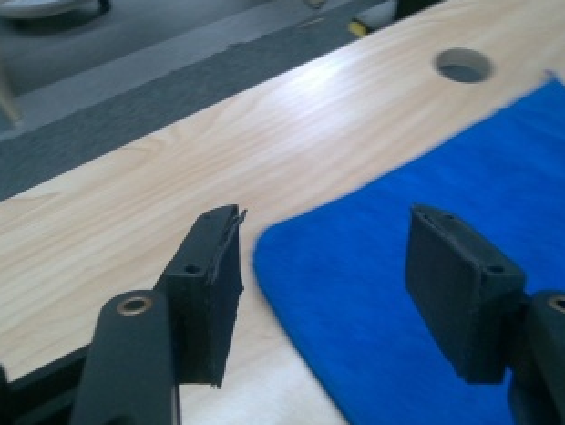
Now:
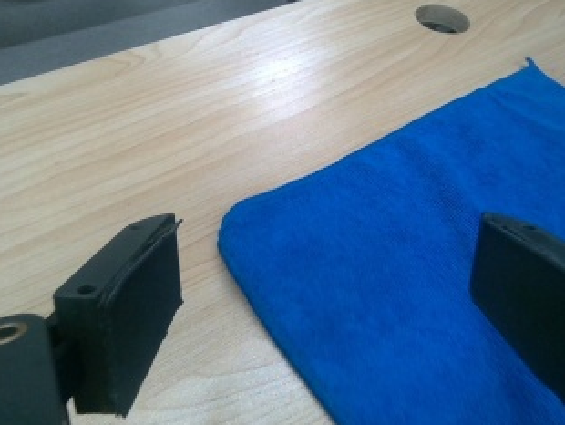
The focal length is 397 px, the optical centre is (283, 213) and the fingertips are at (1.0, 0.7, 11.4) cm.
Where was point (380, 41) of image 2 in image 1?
[396, 101]
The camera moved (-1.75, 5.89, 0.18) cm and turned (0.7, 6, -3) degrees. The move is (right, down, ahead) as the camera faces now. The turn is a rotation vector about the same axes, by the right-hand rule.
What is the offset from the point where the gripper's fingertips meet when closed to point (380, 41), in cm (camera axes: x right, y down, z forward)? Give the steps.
In image 1: (396, 101)
Lens distortion: small
With the camera's turn undone = (396, 101) rotated by (-0.7, -6, 3) degrees = (357, 114)
Parallax in y = 114 - 41 = 73 px
Pixels from centre = 114 - 213 = -99 px
Depth = (focal length * move down - pixels from centre * move ahead) / parallax = (397 * 5.89 - (-99) * 0.18) / 73 = (2338.33 - (-17.82)) / 73 = 2356.15 / 73 = 32.3 cm
Right of the camera = (x - centre x) * depth / focal length = (380 - 283) * 32.3 / 397 = 7.9 cm
Down from the camera = (y - centre y) * depth / focal length = (41 - 213) * 32.3 / 397 = -14.0 cm
From the fingertips = (right, down, depth) - fingertips = (7.9, -14.0, 32.3) - (1.0, 0.7, 11.4) = (6.9, -14.7, 20.9) cm
Between the fingers? no
